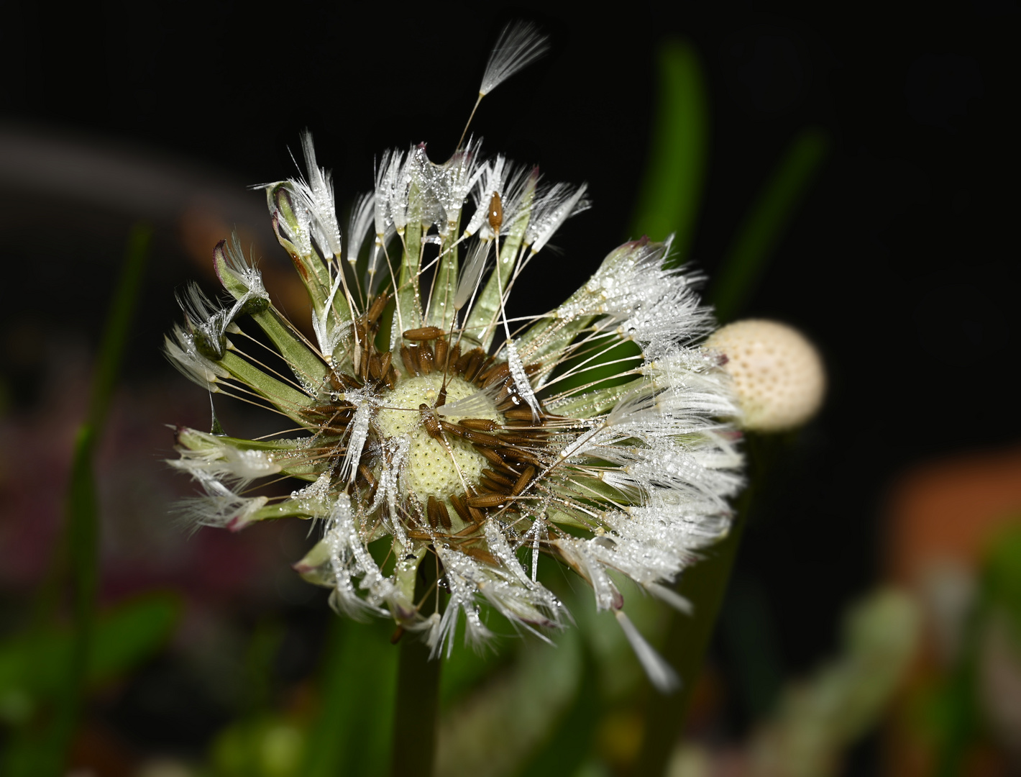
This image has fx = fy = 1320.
the seed cluster at column 439, row 438 span across: 0.014 m.
real distance the pale round bud at column 771, row 373 to the seed cluster at column 439, row 438: 0.023 m.
